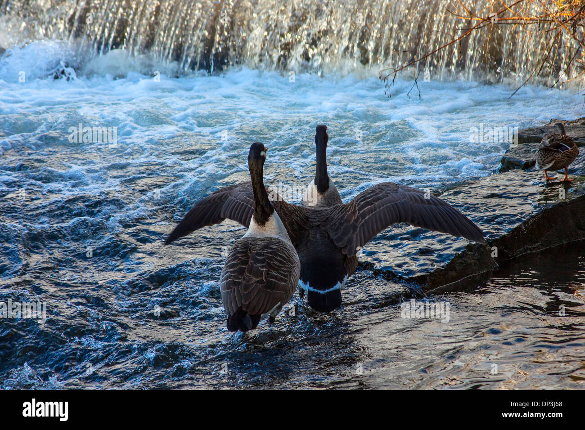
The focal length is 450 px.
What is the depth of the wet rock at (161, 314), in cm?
481.6
